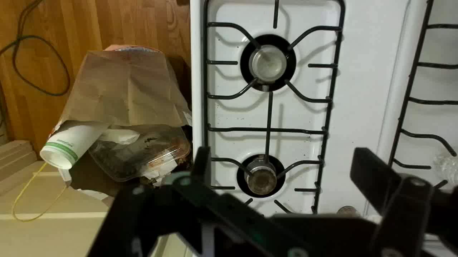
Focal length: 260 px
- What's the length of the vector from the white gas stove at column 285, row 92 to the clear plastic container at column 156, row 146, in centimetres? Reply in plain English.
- Somewhere around 41.6 centimeters.
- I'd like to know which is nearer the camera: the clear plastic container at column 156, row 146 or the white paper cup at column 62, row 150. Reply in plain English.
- The white paper cup is in front.
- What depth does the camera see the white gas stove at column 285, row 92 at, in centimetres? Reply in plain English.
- About 48.5 centimeters.
